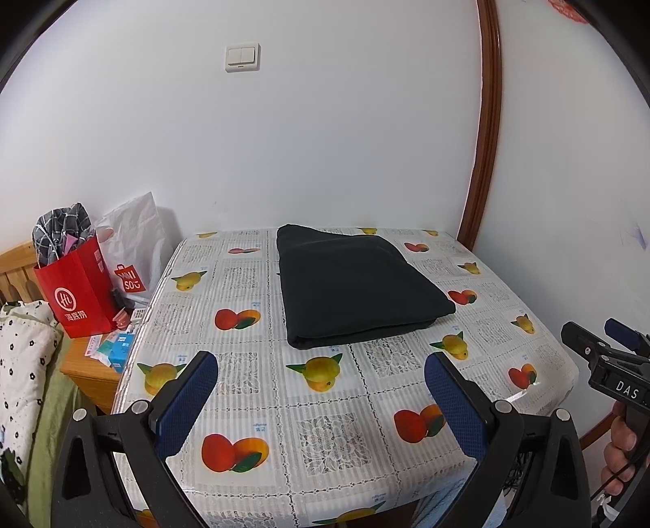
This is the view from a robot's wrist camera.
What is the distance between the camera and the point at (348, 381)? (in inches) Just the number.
13
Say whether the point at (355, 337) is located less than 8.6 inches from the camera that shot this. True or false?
False.
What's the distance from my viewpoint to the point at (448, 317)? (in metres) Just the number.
0.45
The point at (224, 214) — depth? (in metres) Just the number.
0.67
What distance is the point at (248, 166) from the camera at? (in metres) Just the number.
0.61
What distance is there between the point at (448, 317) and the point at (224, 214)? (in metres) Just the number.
0.64
